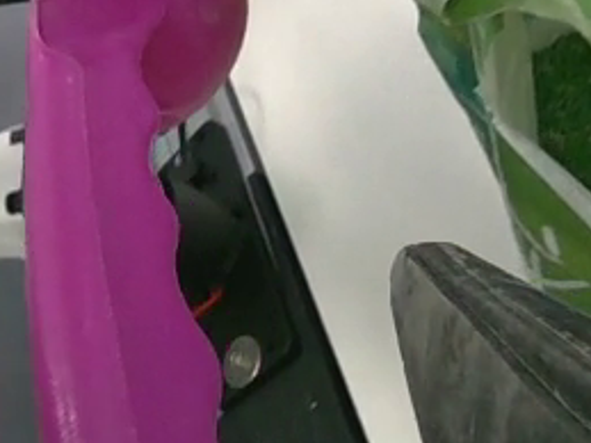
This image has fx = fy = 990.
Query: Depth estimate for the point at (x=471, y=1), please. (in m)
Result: Around 0.183 metres.
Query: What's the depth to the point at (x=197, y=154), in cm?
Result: Around 68.4 centimetres.
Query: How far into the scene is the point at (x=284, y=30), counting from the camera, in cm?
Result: Around 68.0 centimetres.
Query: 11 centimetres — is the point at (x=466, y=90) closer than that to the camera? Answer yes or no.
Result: No.
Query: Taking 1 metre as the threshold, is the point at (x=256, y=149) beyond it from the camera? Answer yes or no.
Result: No.
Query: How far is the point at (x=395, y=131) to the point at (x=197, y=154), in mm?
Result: Around 168 millimetres.
